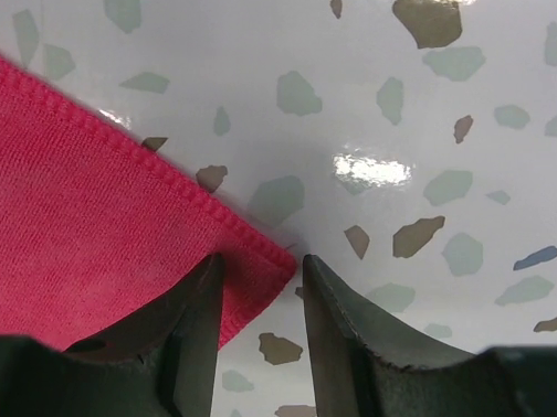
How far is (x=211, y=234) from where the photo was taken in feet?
0.472

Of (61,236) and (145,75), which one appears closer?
(145,75)

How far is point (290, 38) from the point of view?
12.0cm

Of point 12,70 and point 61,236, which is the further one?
point 61,236

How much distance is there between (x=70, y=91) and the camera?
0.405ft

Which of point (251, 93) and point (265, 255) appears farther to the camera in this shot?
point (265, 255)

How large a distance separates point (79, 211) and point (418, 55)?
11.4cm

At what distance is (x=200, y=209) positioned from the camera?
14.0 centimetres

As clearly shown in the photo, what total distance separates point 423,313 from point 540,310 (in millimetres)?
45

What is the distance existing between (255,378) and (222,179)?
9.0 centimetres

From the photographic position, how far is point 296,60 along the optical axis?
122mm

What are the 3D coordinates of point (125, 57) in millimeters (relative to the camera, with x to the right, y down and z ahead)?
(-43, -42, 120)

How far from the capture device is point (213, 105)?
0.417ft

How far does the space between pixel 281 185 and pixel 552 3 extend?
9.0 cm

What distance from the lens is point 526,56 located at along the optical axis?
0.409ft

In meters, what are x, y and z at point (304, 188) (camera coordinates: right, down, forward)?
(0.008, -0.007, 0.140)

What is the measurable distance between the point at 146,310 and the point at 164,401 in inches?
1.37

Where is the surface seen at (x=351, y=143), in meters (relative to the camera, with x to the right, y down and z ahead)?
(0.022, -0.020, 0.134)

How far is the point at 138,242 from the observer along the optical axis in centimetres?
14.5

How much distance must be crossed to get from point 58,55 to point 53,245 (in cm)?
6.2

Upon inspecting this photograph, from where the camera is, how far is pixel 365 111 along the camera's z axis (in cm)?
13.0
